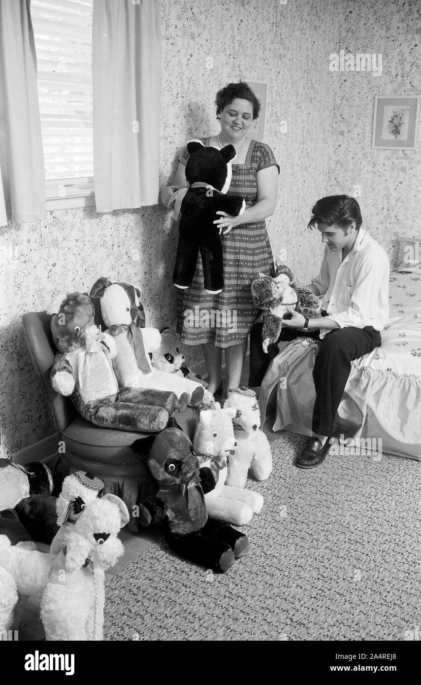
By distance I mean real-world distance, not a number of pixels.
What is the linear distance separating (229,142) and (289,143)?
4.58 feet

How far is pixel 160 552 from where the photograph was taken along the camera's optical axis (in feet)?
6.60

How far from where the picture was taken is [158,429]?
2.07 meters

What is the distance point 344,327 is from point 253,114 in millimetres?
1055

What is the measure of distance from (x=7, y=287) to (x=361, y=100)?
328cm

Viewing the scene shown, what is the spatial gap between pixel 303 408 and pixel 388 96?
8.91ft

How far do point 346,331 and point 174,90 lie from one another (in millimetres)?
1405

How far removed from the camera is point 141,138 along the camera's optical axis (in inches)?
100

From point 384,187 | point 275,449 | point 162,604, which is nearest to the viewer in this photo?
point 162,604

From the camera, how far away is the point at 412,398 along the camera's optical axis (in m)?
2.55

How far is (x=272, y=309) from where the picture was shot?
266cm

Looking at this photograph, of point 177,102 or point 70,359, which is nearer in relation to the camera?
point 70,359

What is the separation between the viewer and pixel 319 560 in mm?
1974

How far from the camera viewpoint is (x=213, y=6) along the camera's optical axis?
3.00 meters

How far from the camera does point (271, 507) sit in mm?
2273

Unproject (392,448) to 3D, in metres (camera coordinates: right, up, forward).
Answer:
(0.80, -0.47, 2.64)

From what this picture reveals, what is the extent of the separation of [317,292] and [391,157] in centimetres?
193

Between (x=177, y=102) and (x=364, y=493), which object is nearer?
(x=364, y=493)

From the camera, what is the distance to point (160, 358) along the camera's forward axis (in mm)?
2621

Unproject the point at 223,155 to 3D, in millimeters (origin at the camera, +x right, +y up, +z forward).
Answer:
(57, 797, 2559)

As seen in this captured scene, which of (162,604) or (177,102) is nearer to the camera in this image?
(162,604)

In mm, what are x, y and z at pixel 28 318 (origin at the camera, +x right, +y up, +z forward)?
(-662, 87, 2174)

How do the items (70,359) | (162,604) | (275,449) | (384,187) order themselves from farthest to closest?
1. (384,187)
2. (275,449)
3. (70,359)
4. (162,604)
